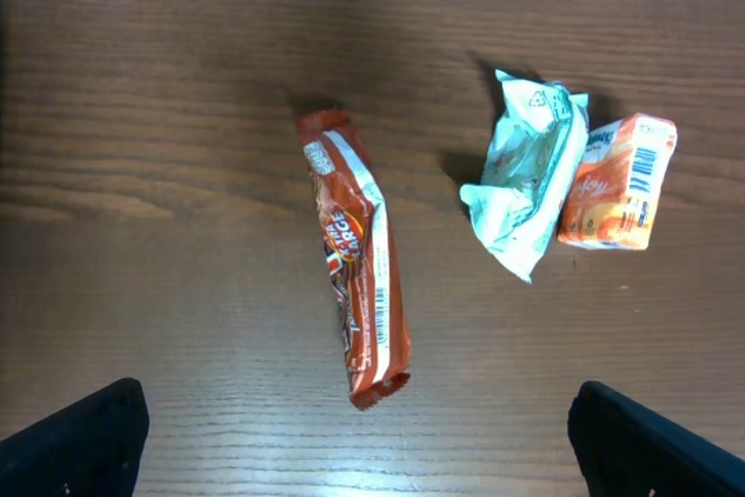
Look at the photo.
> If a vertical crop line were drawn between the brown snack bar and the small orange packet near <607, 218>, which side, right or left, should you keep to retain the brown snack bar?
left
> If you swept your eyes down from the top edge of the picture, which of the teal packet near <540, 135> or the brown snack bar would you come to first?
the teal packet
> If x were measured rightward from the left edge, which of the teal packet near <540, 135> and the image centre would have the higher x, the object or the centre?
the object
> Would shifting the small orange packet near <607, 218> a little to the right in the picture bring it closer to the brown snack bar there?
no
